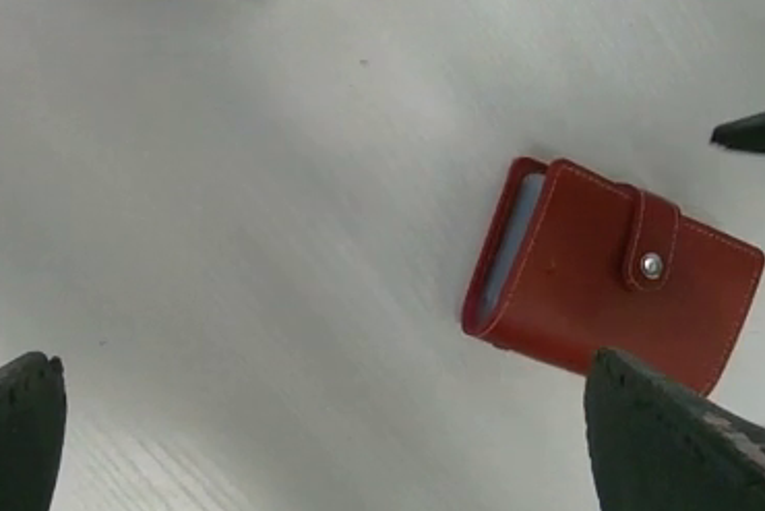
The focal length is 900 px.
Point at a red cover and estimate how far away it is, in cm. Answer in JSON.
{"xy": [584, 303], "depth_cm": 33.7}
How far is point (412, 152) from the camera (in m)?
0.341
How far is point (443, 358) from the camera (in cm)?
35.4
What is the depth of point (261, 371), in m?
0.335
